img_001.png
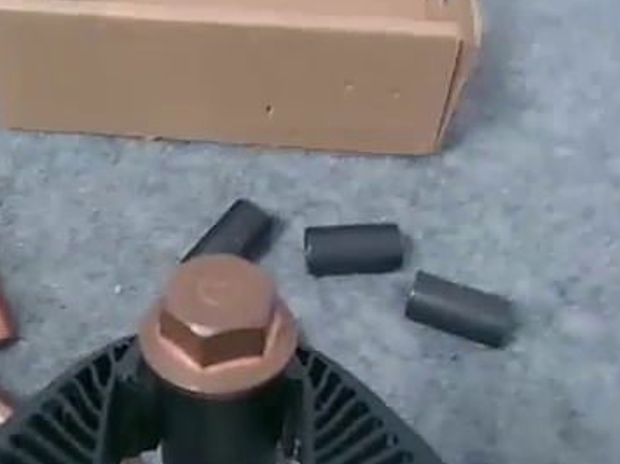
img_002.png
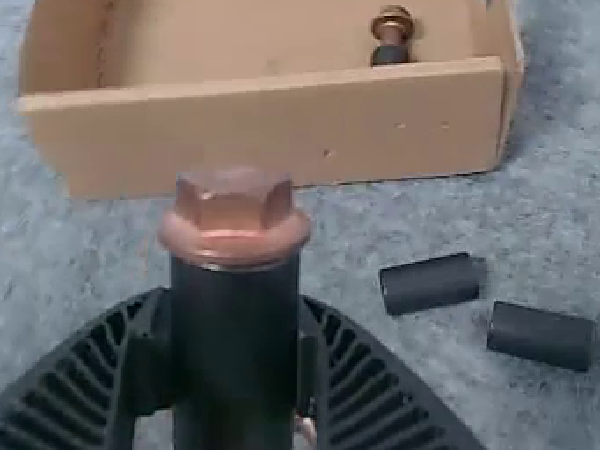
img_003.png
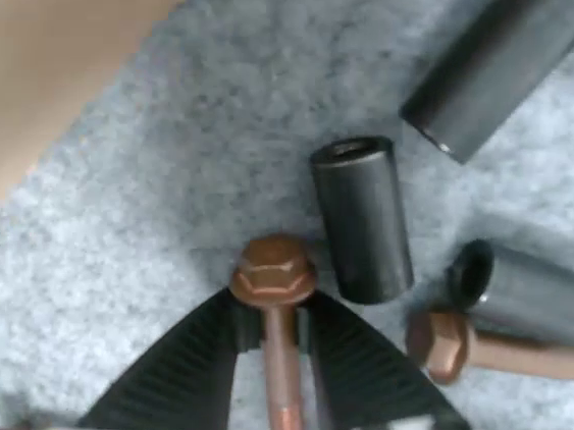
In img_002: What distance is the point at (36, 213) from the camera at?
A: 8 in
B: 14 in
B
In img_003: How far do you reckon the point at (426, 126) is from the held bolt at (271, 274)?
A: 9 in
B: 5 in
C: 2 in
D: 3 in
C
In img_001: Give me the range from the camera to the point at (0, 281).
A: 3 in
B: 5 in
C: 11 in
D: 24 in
C
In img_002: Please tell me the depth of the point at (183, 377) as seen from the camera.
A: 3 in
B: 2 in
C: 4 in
C
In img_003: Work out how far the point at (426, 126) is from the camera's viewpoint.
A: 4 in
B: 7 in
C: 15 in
A
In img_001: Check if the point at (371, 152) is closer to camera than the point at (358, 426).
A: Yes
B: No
B
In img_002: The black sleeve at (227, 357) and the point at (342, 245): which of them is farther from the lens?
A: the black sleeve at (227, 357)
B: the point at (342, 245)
B
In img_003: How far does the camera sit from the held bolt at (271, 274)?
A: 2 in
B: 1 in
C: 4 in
C
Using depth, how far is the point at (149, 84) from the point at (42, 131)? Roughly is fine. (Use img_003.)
1 in
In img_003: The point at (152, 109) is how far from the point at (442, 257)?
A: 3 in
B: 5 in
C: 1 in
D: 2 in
A
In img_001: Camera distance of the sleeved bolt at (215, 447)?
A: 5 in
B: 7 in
A
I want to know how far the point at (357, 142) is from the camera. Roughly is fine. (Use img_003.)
4 in
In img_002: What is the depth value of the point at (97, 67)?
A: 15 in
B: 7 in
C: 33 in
A
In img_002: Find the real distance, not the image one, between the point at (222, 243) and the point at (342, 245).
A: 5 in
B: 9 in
B
